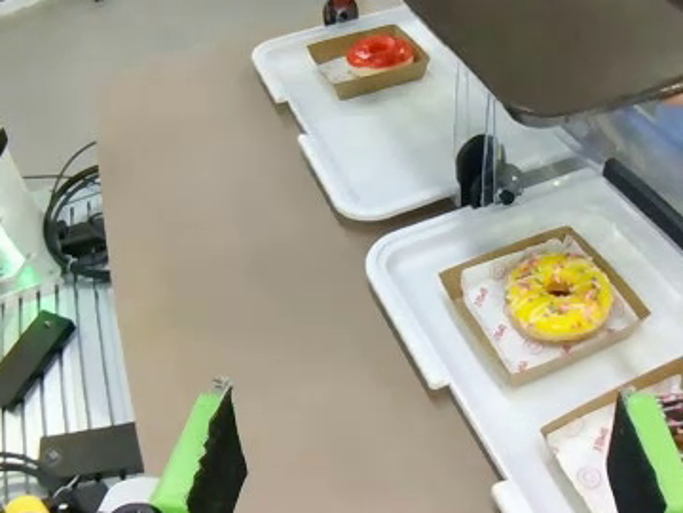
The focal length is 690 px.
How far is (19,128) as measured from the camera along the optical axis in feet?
9.326

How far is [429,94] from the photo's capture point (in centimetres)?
87.2

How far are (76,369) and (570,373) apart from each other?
0.595 meters

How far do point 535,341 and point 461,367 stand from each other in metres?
0.069

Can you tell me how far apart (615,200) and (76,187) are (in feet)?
2.613

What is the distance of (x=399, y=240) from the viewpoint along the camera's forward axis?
0.658m

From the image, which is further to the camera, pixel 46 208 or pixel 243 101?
pixel 46 208

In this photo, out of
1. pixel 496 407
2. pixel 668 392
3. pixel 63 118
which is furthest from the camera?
pixel 63 118

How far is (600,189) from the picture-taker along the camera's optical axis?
2.264 ft

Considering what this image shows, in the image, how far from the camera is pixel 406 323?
0.582 meters

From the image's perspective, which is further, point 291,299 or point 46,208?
point 46,208

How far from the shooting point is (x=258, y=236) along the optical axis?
72.8 cm

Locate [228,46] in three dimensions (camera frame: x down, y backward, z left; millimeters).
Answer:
(-334, -1059, 184)

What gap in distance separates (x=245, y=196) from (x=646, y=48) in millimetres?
462

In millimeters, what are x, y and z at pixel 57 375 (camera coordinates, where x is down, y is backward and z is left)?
(152, -818, 361)

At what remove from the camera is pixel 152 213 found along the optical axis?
783mm

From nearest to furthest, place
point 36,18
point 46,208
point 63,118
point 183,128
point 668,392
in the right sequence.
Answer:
point 668,392 < point 183,128 < point 46,208 < point 63,118 < point 36,18

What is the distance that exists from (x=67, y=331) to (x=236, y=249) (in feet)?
1.004

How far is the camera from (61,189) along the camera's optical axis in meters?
1.025

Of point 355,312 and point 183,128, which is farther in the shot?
point 183,128

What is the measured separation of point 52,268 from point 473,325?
646 millimetres

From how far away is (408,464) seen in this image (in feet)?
1.697

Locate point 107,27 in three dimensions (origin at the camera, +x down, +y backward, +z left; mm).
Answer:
(-1239, -3503, 1308)
